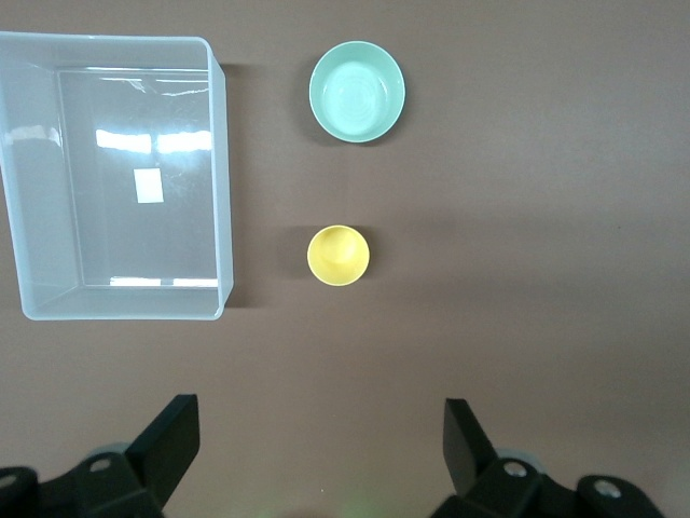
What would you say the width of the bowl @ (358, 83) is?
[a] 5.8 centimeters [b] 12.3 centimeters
b
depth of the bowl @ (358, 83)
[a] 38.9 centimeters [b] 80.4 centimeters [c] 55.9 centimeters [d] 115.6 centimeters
c
